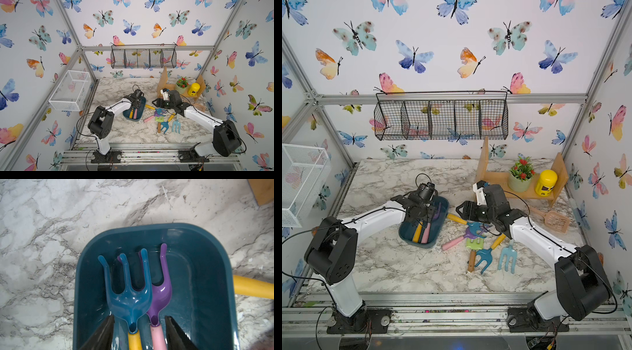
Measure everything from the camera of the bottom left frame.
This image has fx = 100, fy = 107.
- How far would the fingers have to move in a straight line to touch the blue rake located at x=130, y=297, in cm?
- About 3.2 cm
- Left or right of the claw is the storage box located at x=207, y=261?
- Right
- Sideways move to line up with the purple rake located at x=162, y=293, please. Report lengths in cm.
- Right: 3.6 cm
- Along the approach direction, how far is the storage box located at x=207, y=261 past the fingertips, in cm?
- About 3.8 cm
